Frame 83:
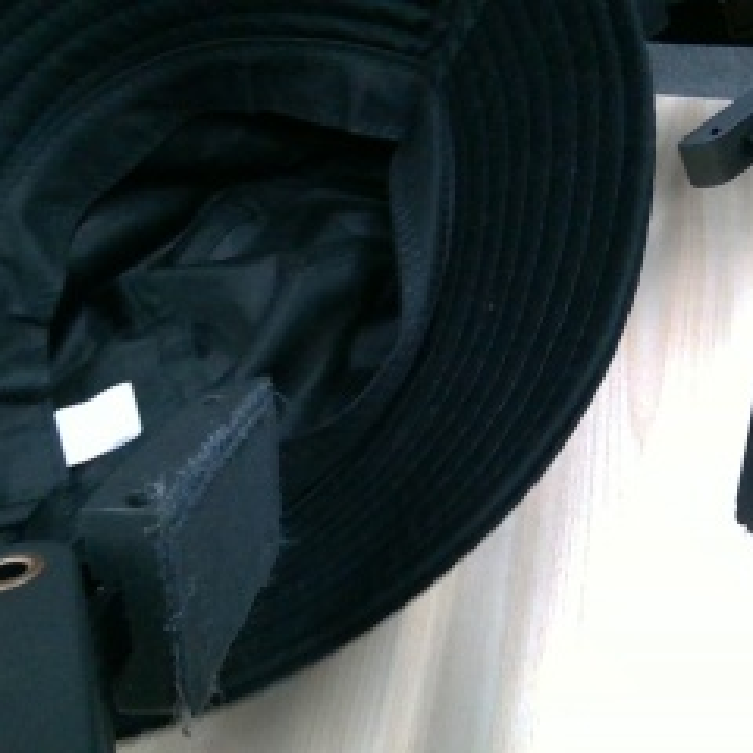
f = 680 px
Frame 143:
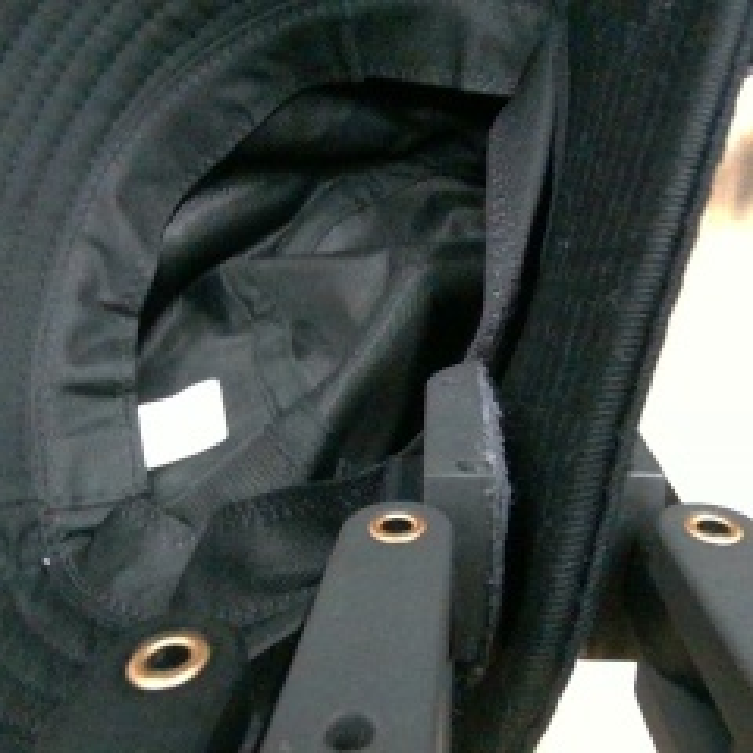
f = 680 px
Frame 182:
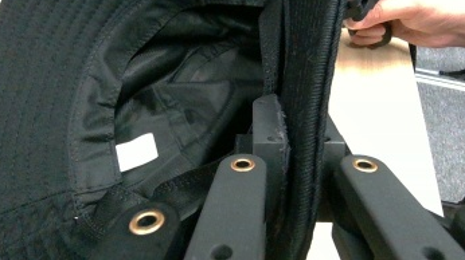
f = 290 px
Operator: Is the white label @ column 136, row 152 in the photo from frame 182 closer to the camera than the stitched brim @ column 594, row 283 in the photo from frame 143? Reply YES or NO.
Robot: NO
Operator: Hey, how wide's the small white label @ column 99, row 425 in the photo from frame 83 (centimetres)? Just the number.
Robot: 3.0
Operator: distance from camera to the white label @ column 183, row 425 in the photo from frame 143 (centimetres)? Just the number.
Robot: 22.9
